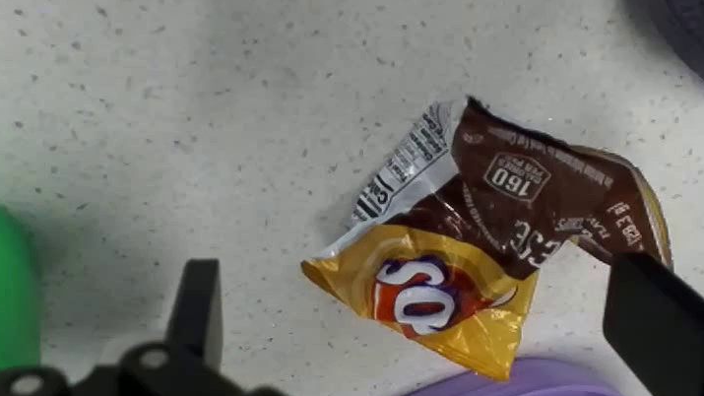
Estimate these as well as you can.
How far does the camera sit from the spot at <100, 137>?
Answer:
Around 0.235 m.
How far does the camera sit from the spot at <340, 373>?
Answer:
Around 0.333 m.
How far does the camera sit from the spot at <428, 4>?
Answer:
Around 0.240 m.
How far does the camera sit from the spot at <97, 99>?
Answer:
Around 0.228 m.
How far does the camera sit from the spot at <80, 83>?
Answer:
Around 0.224 m.
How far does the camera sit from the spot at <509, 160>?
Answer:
Around 0.240 m.
